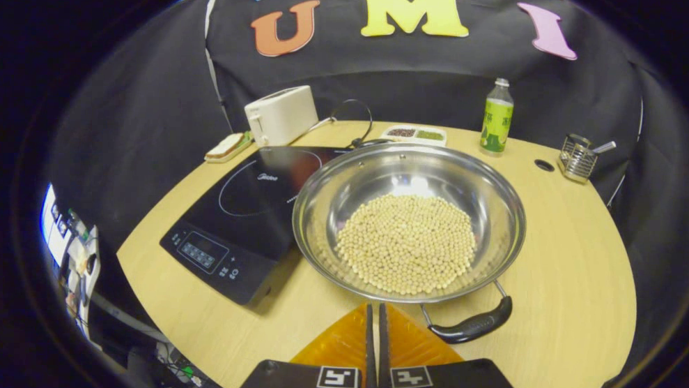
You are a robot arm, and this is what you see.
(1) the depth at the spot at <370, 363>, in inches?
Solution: 2.7 in
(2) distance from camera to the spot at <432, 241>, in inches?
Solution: 10.3 in
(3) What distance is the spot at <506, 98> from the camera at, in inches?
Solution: 13.5 in
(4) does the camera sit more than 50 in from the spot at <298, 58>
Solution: no
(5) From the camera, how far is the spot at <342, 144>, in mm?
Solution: 587 mm
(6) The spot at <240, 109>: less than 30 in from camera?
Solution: no
